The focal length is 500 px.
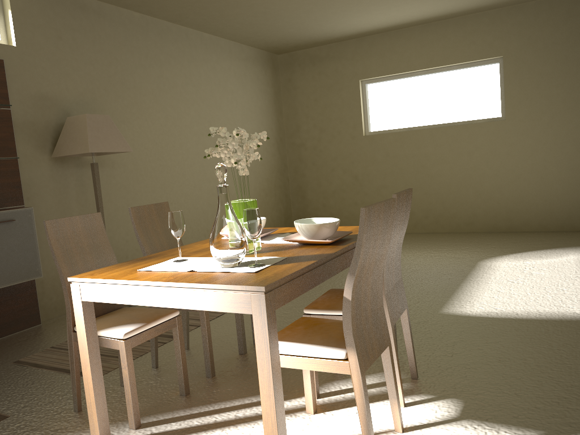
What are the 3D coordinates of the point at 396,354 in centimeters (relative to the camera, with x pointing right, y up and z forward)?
(50, -64, 236)

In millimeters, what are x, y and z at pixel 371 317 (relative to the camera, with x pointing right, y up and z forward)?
(331, -404, 2032)

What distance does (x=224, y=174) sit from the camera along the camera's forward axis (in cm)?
203

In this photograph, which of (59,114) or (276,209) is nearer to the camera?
(59,114)

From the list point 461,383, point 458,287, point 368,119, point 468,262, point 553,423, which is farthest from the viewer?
point 368,119

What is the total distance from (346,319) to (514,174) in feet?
19.0

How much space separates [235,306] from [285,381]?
1.19 meters

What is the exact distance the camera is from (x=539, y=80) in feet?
21.4

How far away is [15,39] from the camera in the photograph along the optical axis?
14.0 feet

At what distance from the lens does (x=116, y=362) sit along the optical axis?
330 cm

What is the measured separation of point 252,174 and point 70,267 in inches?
197

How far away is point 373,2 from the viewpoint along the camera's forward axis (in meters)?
5.91

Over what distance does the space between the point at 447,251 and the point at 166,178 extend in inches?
135

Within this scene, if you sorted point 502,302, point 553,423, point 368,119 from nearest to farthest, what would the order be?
point 553,423 → point 502,302 → point 368,119

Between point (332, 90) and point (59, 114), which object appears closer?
point (59, 114)

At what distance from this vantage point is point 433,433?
215 centimetres

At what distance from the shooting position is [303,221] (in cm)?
261

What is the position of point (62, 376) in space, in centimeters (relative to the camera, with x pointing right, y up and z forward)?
(-142, -100, 315)

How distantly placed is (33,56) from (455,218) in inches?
222

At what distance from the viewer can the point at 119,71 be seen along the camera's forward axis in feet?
17.3

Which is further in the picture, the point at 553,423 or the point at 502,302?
the point at 502,302

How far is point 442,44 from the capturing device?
7.02m

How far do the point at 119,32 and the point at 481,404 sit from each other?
4884 millimetres
